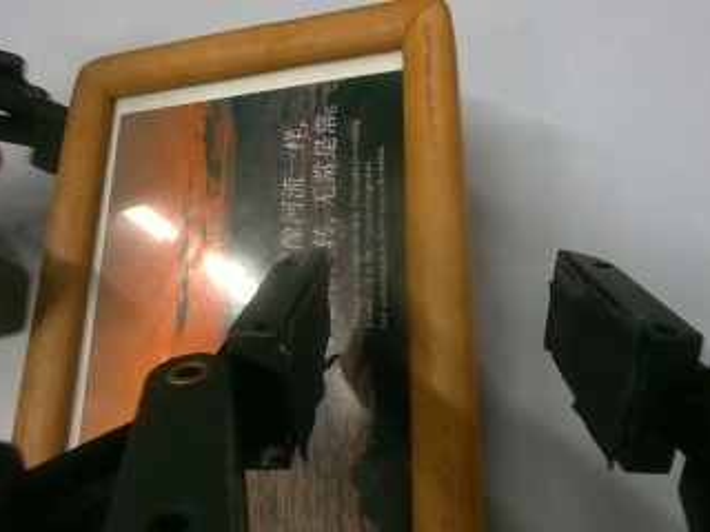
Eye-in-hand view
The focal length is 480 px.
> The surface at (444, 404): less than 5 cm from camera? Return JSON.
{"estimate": false}
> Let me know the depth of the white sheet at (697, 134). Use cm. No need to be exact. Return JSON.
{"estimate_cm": 16}
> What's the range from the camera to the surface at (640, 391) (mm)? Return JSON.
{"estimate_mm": 66}
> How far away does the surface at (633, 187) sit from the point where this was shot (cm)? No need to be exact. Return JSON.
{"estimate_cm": 15}
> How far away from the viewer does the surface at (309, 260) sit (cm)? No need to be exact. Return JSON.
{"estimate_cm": 9}
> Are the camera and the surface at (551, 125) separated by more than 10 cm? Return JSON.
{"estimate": true}
